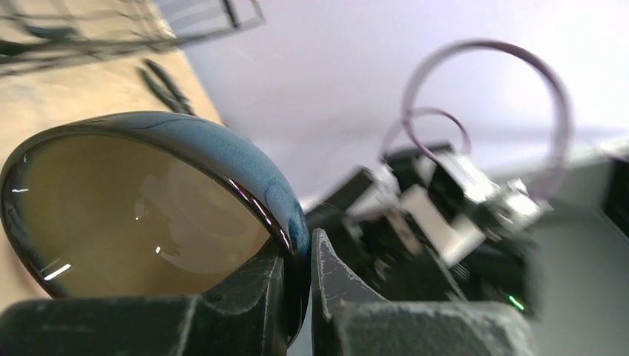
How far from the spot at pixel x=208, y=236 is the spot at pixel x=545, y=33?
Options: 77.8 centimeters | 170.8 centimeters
77.8 centimeters
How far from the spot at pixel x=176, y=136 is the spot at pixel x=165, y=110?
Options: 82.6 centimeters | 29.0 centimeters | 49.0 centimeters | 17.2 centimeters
49.0 centimeters
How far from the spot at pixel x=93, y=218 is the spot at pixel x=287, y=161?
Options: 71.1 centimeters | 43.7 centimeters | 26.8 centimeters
71.1 centimeters
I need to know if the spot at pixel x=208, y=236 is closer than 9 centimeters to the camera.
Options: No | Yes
No
